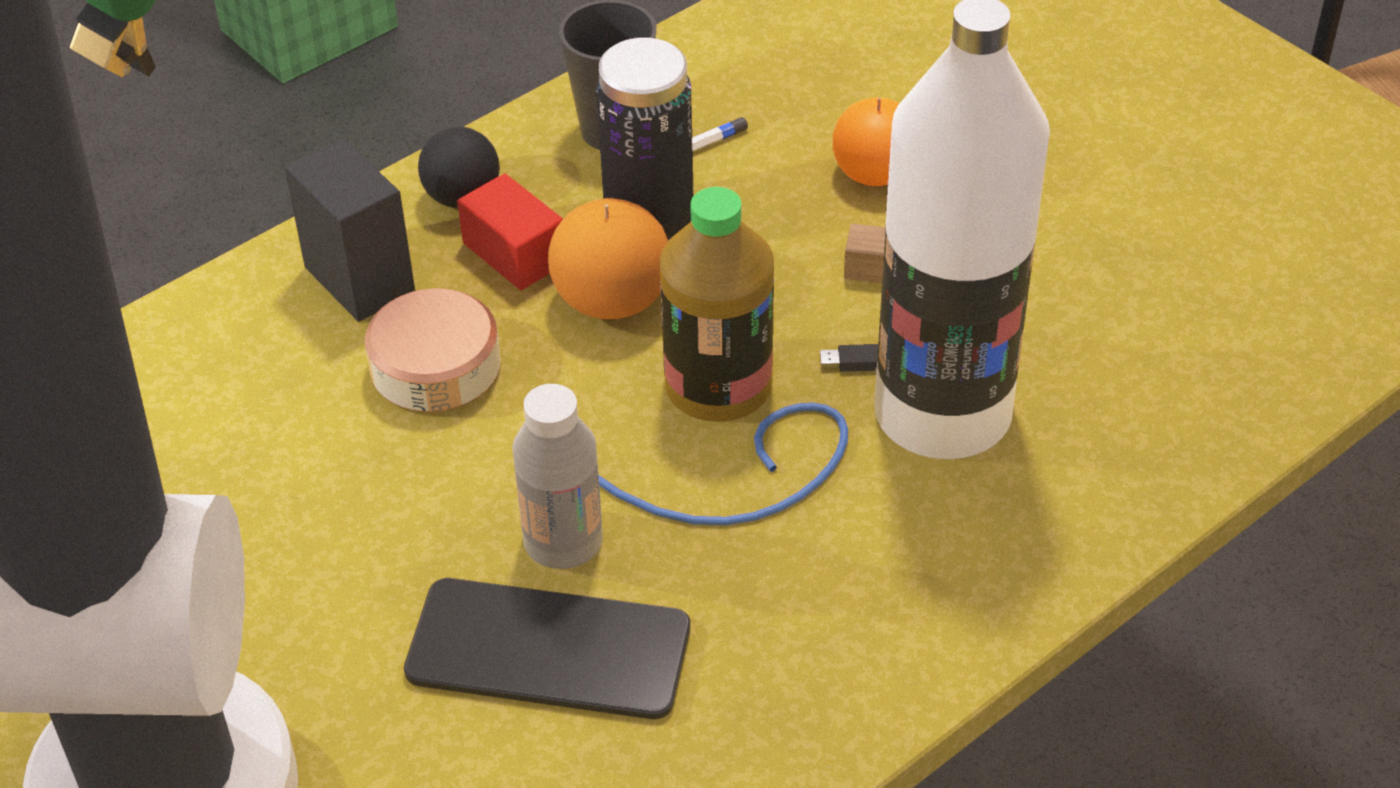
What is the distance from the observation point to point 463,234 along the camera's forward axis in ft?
4.925

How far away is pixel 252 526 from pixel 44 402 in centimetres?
40.5

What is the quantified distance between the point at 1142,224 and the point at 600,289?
0.388m

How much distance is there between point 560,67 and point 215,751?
1777 millimetres

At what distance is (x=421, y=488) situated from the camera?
135.9 centimetres

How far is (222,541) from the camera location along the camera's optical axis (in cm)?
108.3

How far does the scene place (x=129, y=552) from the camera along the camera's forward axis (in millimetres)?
1018

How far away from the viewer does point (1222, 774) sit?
6.811ft

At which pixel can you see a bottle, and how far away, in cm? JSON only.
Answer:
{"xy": [717, 311], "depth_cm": 132.1}

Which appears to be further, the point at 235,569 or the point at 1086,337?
the point at 1086,337

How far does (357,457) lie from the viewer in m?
1.378

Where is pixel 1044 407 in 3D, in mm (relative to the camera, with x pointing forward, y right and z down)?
(1398, 220, 9)

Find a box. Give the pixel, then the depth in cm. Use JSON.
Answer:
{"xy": [350, 228], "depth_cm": 140.2}

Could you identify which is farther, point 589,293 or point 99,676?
point 589,293

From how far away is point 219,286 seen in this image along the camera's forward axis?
1.485 metres

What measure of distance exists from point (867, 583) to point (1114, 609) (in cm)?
14.6

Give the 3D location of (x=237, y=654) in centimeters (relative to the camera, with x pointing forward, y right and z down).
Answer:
(111.7, -23.6, 13.3)

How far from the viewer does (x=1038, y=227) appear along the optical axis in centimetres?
151.3

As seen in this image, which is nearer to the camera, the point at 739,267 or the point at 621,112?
the point at 739,267
